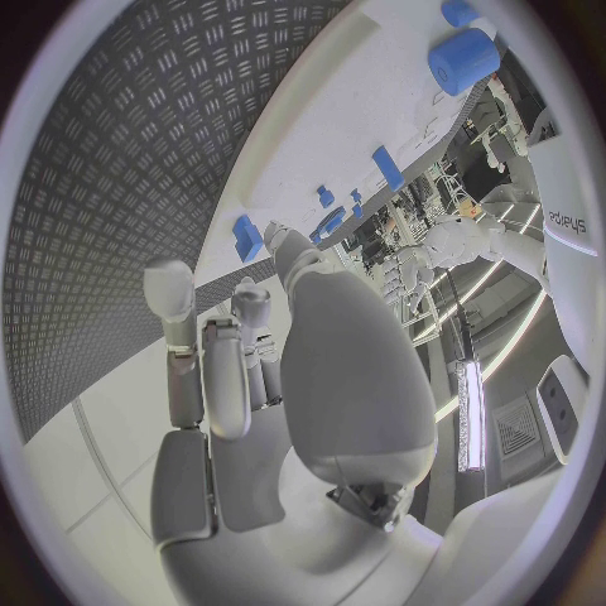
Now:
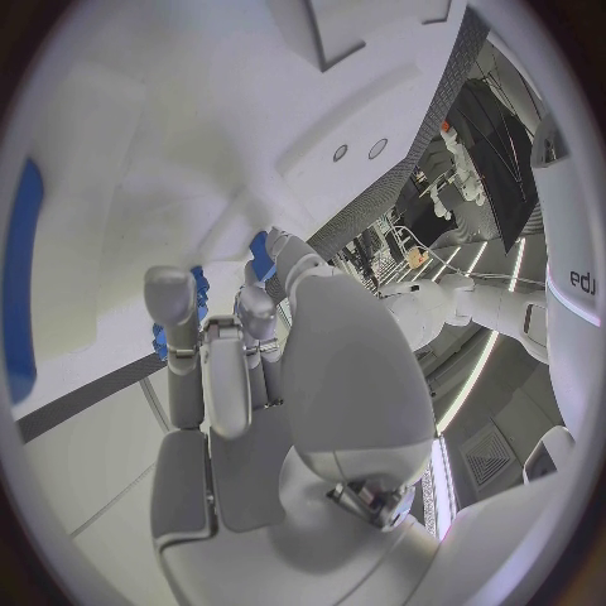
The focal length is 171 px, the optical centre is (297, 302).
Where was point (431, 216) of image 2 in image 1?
[483, 166]
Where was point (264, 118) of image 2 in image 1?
[399, 139]
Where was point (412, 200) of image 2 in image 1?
[463, 146]
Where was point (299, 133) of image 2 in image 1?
[405, 140]
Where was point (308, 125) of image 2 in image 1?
[408, 138]
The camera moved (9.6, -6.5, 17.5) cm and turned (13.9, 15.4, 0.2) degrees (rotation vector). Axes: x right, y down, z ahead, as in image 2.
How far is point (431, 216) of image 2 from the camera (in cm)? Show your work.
Match in image 1: (483, 166)
Lens distortion: too large to triangulate
Depth by eye ~ 221.3 cm
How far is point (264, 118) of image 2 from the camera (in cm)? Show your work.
Match in image 1: (399, 139)
Lens distortion: too large to triangulate
Depth by eye ~ 5.5 cm
